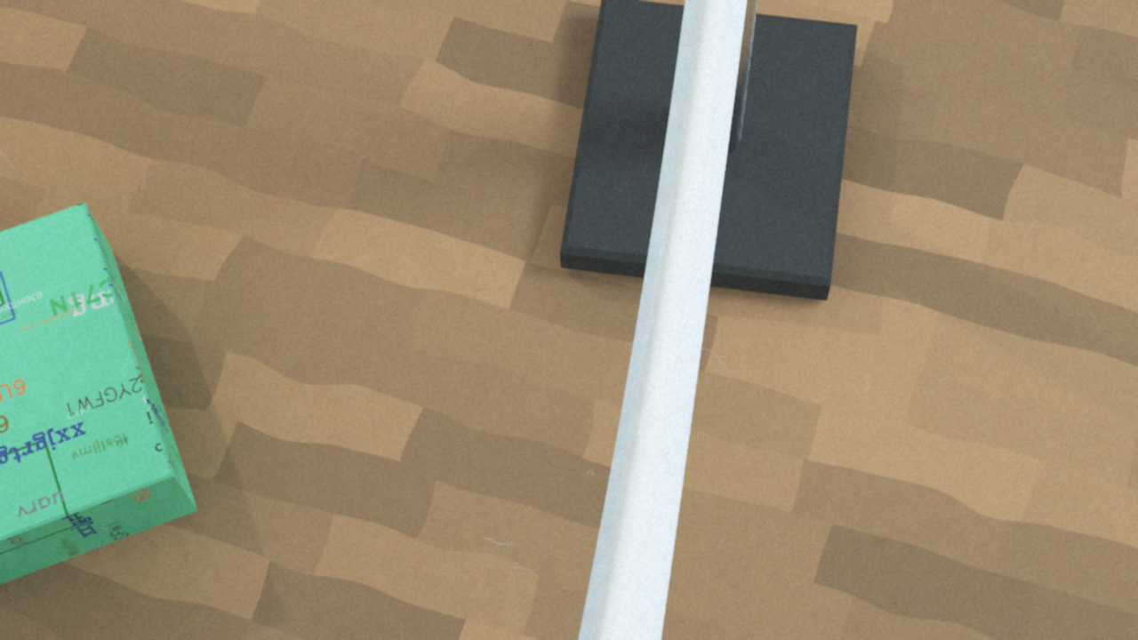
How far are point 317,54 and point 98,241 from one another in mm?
106

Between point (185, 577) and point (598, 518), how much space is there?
12.4cm

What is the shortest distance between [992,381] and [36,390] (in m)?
0.286

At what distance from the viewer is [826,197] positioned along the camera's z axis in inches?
23.57

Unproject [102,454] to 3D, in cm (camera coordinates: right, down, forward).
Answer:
(-13.3, 3.9, 55.1)

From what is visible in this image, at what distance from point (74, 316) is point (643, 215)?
17.4cm

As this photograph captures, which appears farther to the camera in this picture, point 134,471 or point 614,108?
point 614,108

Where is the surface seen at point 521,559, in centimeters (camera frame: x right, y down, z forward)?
(-1.4, 7.1, 57.2)

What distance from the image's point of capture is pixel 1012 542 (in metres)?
0.570

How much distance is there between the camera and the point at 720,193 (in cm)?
41.8

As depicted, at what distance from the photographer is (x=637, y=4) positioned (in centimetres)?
62.7

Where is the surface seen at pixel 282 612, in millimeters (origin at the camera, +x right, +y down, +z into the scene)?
(-84, 86, 568)

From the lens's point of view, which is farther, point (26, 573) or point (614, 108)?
point (614, 108)

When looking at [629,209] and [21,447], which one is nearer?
[21,447]

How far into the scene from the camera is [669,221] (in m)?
0.386

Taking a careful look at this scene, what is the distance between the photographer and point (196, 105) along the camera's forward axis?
2.080 ft

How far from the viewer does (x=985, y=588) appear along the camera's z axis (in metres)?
0.565

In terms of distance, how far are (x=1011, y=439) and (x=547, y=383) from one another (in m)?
0.142

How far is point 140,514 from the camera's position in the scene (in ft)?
1.852

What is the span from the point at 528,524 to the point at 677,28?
0.554 ft

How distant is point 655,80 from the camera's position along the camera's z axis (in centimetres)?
61.6
